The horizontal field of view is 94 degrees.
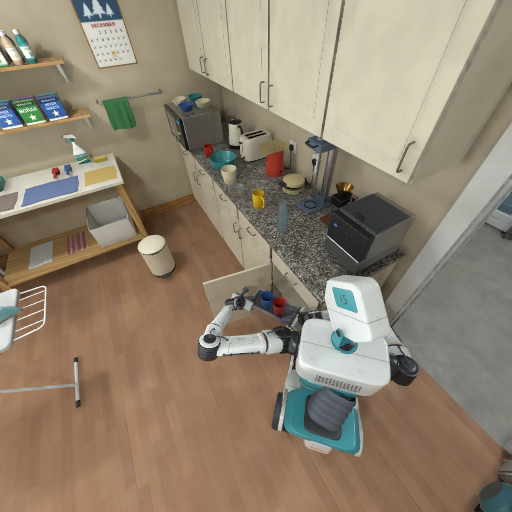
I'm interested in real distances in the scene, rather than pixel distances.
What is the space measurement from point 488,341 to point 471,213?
5.091 ft

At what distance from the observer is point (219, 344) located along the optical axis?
921 mm

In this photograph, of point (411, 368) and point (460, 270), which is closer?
point (411, 368)

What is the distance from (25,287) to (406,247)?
131.79 inches

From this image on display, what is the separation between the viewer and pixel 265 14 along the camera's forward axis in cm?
114.4

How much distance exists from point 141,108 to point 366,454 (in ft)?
10.821

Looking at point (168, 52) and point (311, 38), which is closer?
point (311, 38)

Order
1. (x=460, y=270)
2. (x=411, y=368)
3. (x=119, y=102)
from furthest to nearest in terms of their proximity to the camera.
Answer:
1. (x=460, y=270)
2. (x=119, y=102)
3. (x=411, y=368)

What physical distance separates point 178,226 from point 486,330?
3.144 m

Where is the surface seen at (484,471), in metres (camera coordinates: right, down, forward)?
(1.327, 1.252, 1.390)

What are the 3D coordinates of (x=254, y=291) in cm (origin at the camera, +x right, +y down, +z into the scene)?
(-1.1, 26.1, 175.9)

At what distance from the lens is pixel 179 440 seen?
60.52 inches

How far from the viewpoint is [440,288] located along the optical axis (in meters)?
2.217

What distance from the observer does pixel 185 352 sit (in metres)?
1.910

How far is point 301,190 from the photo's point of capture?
68.05 inches

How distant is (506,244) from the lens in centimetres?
254.8

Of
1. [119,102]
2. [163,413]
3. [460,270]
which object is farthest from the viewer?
[460,270]

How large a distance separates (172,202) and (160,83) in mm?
1273

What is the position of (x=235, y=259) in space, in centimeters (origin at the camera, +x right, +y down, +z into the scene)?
(-21.8, 3.7, 254.6)

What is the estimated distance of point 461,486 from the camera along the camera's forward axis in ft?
4.437

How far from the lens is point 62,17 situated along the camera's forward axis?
5.707 feet

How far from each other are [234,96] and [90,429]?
2.986m

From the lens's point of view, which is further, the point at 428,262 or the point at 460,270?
the point at 460,270
